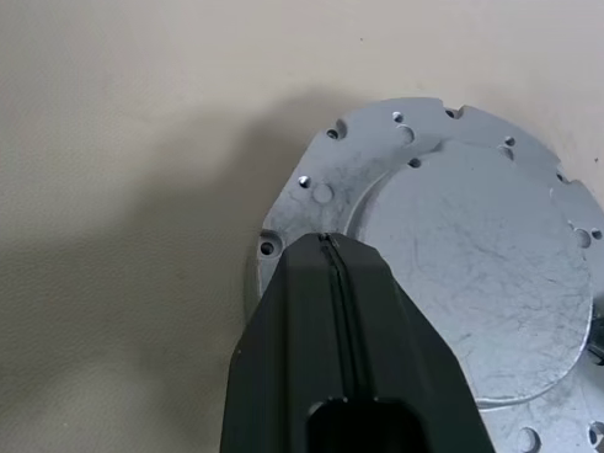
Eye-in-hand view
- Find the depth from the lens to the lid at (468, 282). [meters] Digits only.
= 0.109
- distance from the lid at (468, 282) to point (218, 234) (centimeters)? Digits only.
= 6.3
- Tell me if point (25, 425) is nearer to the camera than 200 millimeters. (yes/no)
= Yes
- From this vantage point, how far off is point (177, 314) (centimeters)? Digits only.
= 11.9
